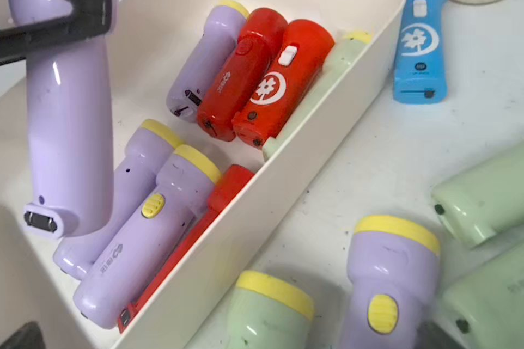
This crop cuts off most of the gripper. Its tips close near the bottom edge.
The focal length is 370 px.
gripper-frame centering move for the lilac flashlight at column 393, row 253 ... Right 8.3 centimetres; down 4.9 centimetres
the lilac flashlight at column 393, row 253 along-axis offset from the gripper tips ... 8.1 centimetres
